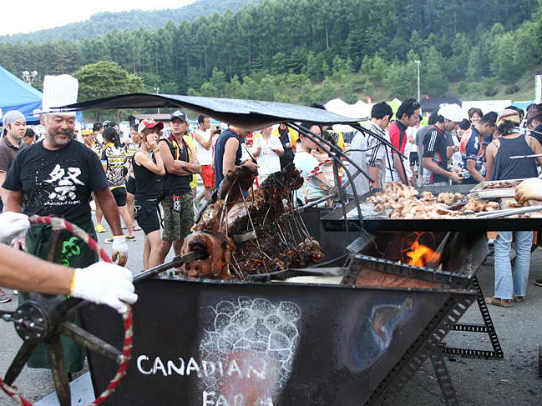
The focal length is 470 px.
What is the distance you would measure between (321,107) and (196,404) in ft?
16.0

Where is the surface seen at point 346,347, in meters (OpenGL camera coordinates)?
(0.43, -0.83, -2.74)

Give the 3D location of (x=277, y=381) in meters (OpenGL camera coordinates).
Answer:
(0.04, -1.07, -2.86)

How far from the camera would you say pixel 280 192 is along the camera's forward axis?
16.1ft

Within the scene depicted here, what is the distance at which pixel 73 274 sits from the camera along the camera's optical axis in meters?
2.00

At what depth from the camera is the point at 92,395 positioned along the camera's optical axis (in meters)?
3.65

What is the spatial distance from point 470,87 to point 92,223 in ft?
282

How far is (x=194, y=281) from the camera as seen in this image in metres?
2.90

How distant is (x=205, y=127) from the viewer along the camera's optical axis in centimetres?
1218

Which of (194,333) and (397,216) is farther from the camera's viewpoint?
(397,216)

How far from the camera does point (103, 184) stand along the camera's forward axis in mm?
4080

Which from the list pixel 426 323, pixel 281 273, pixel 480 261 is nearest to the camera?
pixel 426 323

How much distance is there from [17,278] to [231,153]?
14.2 ft

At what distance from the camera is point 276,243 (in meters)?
4.76

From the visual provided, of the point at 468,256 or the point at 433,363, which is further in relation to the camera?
the point at 468,256

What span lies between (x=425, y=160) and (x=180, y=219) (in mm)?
4121

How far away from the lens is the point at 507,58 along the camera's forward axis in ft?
254

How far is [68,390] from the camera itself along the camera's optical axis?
2249 mm

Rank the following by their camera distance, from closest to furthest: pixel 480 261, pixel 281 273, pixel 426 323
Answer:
1. pixel 426 323
2. pixel 480 261
3. pixel 281 273

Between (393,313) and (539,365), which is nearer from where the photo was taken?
(393,313)

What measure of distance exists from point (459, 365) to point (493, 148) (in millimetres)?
3187

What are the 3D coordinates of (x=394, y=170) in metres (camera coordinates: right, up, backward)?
(1.76, 0.46, -6.80)

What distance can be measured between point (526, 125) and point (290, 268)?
27.3 ft
